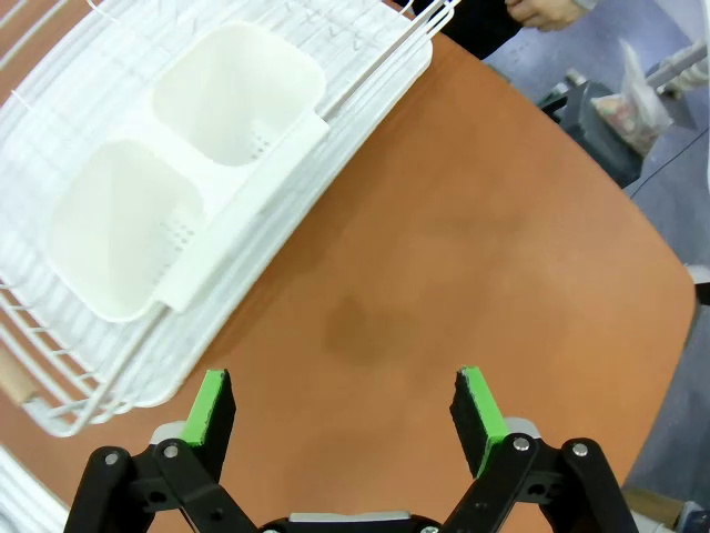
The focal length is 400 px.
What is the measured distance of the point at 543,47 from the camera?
139.6 centimetres

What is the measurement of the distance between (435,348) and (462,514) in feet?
0.839

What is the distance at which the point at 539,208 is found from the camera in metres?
0.357

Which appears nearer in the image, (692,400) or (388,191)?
(388,191)

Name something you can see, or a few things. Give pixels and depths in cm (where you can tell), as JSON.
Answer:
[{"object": "rack", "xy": [68, 368], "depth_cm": 28.3}, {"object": "holder", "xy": [189, 168]}]

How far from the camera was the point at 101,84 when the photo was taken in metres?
0.308

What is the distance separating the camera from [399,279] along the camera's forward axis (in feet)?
1.085

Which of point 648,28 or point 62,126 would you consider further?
point 648,28

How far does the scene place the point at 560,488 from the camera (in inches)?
3.53

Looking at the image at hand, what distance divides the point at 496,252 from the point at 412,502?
23.6 centimetres

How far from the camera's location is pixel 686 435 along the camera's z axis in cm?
127.2

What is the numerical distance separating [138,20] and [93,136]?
0.458 feet

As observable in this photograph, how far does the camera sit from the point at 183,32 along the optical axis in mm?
324

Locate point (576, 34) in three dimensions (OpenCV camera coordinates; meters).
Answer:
(1.035, -1.127, 1.451)

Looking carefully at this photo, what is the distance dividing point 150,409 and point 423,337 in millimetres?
238

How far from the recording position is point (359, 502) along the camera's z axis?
1.019ft

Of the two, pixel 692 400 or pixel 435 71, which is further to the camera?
pixel 692 400

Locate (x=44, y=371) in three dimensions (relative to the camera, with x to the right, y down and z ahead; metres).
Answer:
(-0.281, 0.087, 0.279)
